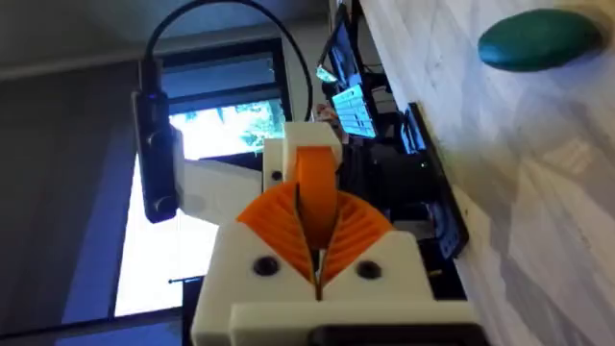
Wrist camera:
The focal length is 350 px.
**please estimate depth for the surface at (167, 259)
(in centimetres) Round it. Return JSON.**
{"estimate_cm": 161}

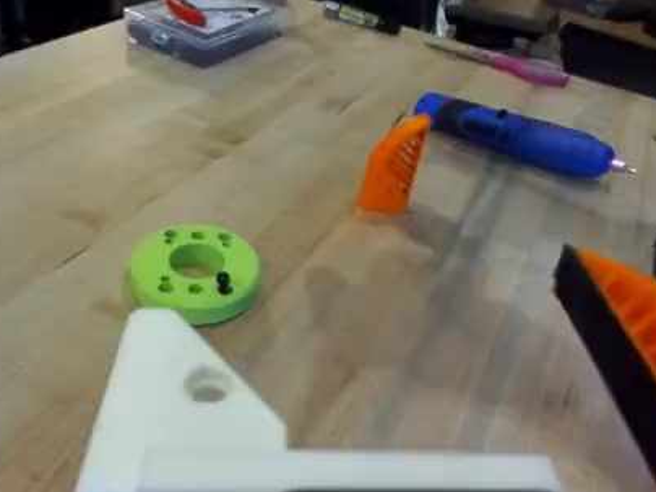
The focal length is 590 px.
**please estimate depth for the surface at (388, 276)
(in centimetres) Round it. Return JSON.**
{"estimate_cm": 46}

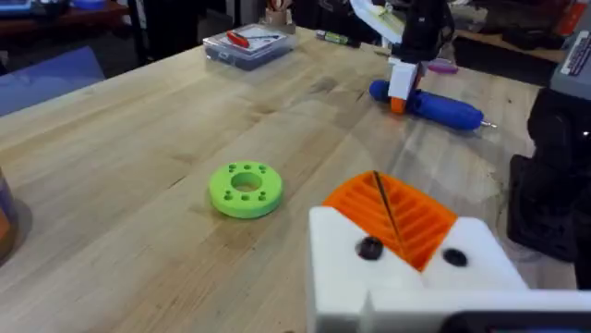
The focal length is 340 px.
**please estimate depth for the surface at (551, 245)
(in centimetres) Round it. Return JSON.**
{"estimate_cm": 38}

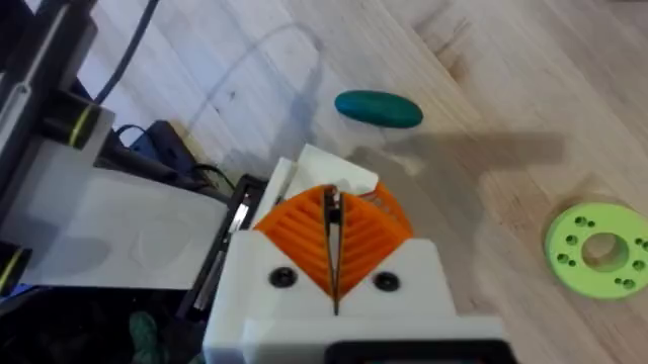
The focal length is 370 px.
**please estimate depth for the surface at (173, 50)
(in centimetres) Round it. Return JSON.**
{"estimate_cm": 45}

